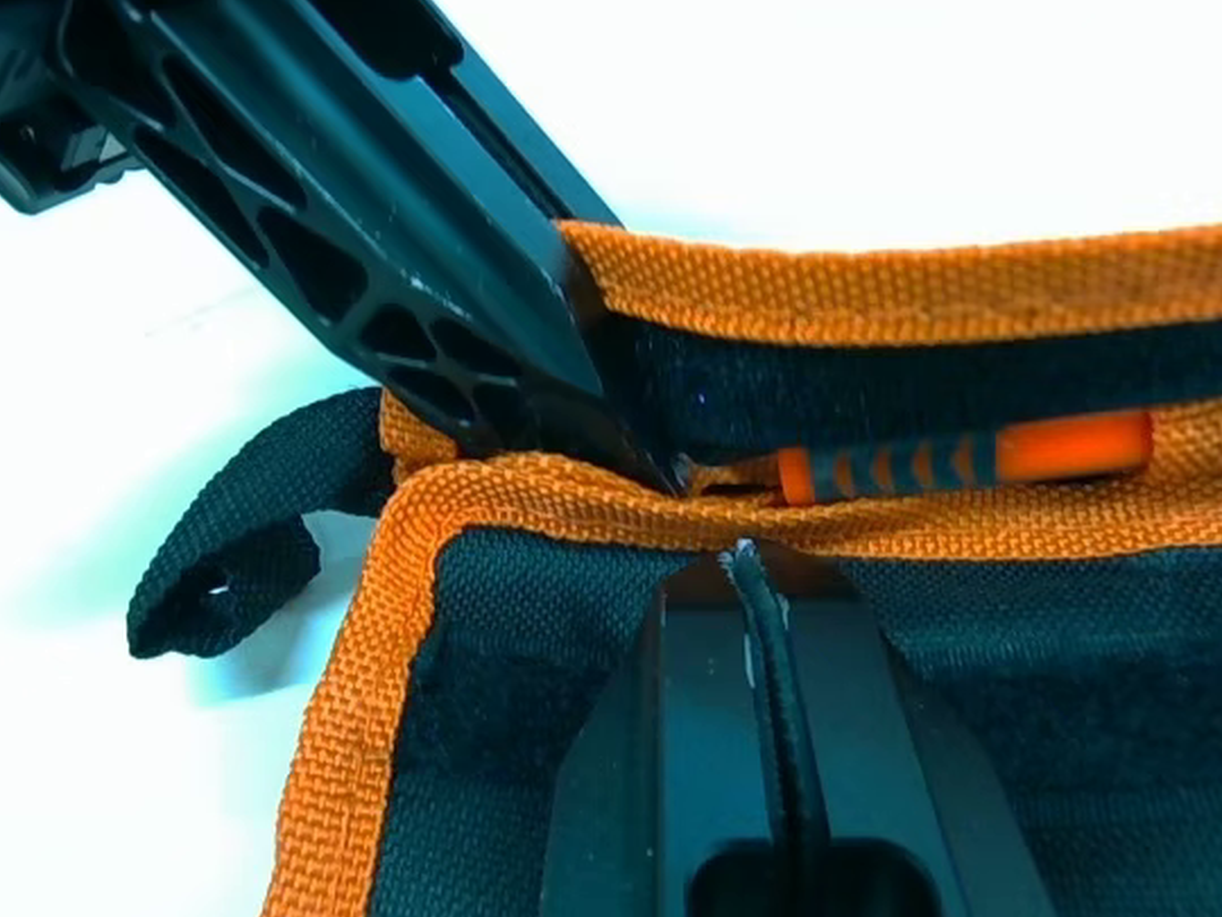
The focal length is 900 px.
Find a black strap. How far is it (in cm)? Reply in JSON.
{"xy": [236, 555], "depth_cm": 11.0}
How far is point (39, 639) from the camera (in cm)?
12.3
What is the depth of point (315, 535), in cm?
12.8
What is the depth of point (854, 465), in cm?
10.1
